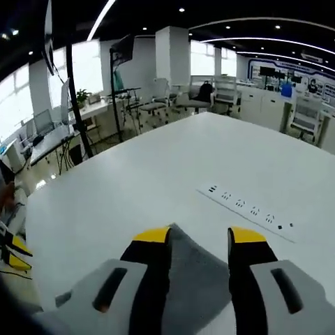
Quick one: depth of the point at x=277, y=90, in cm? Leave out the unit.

373.0

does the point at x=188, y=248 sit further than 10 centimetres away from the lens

yes

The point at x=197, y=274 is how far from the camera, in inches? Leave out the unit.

8.2

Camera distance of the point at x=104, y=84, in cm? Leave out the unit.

364.9

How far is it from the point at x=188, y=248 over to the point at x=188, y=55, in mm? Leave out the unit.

4923

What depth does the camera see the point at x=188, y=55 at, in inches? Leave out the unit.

140.1

